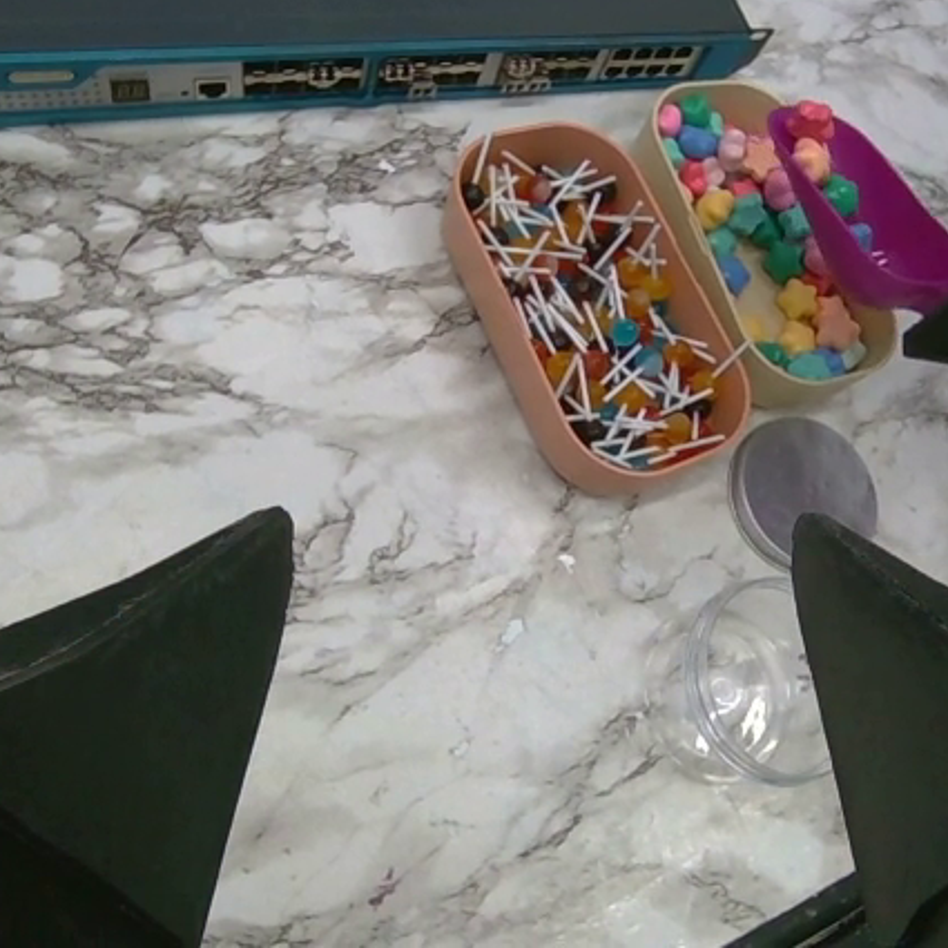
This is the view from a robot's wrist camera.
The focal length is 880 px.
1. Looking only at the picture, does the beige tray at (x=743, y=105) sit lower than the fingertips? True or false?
False.
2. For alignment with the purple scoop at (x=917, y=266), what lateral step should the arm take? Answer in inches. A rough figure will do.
The side-to-side move that centers the gripper on the purple scoop at (x=917, y=266) is 7 inches right.
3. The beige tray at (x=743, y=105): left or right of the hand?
The beige tray at (x=743, y=105) lies to the gripper's right.
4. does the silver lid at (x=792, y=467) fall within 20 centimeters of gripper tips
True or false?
False
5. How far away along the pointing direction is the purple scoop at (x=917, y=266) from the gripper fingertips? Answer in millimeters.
In the pointing direction, the distance still to close between the jaws and the purple scoop at (x=917, y=266) is 254 millimeters.
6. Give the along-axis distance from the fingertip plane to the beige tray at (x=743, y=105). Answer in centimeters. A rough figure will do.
Looking down the gripper's axis, the fingertips are behind the beige tray at (x=743, y=105) by 39 centimeters.
